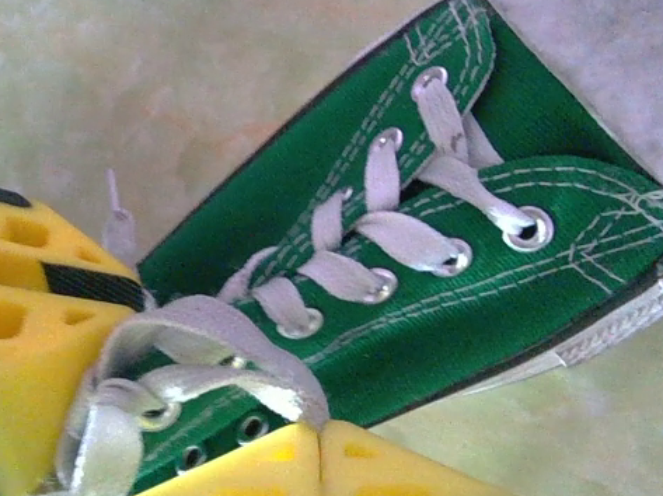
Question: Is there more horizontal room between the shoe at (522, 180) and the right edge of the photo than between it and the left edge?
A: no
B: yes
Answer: A

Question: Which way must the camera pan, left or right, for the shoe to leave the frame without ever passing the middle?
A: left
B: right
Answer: A

